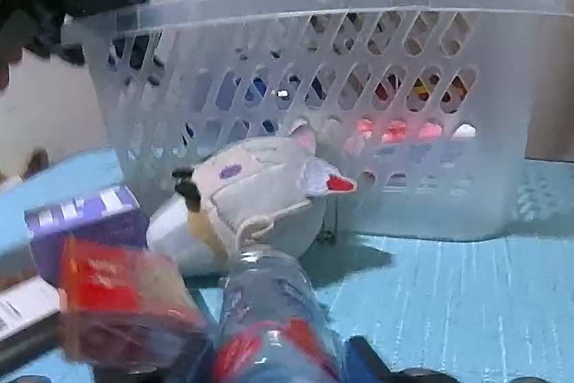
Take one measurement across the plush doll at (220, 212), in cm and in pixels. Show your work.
Actual size ≈ 9.2 cm
Endpoints: (147, 233), (344, 177)
Size in pixels = sqrt((344 - 147)^2 + (233 - 177)^2) = 205 px
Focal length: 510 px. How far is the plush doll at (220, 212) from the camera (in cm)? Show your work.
Distance = focal length * actual size / size in pixels = 510 * 9.2 / 205 = 22.9 cm
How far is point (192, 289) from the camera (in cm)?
22.9
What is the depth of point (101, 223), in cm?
22.0
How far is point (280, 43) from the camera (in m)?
0.23
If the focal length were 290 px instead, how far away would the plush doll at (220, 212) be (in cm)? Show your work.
Distance = focal length * actual size / size in pixels = 290 * 9.2 / 205 = 13.0 cm
